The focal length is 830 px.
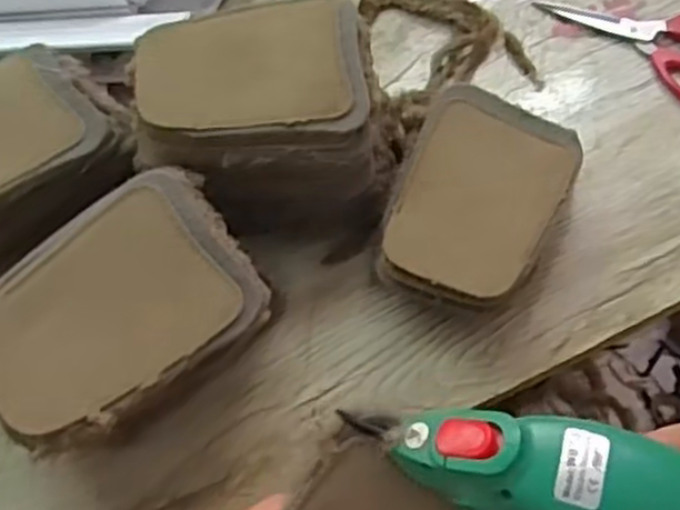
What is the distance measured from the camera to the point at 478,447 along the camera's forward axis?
11.52 inches

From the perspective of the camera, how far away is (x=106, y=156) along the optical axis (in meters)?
0.497

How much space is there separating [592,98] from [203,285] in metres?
0.302

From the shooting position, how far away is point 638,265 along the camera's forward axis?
497mm

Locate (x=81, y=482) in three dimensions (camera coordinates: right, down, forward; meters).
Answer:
(-0.138, 0.122, 0.486)

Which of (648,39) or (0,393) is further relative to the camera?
(648,39)

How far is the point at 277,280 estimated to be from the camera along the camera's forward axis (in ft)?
1.709

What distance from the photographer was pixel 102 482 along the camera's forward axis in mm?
483

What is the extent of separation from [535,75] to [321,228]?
0.652 feet

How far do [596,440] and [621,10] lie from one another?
41.2cm

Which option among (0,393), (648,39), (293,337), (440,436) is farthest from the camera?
(648,39)

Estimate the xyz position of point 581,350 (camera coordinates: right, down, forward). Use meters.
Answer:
(0.141, 0.054, 0.476)

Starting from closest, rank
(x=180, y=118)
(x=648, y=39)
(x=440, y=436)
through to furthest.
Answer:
(x=440, y=436) < (x=180, y=118) < (x=648, y=39)

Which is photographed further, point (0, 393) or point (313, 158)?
point (313, 158)

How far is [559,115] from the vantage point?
1.810 feet

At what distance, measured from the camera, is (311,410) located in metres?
0.483

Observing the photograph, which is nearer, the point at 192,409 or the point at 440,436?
the point at 440,436

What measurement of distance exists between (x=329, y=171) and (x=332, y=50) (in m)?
0.069

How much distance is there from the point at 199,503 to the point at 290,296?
0.125 meters

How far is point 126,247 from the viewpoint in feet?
1.408

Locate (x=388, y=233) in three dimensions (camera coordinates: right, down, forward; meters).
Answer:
(0.029, -0.013, 0.469)

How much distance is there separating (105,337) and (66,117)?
144 mm

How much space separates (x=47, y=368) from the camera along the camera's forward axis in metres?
0.414
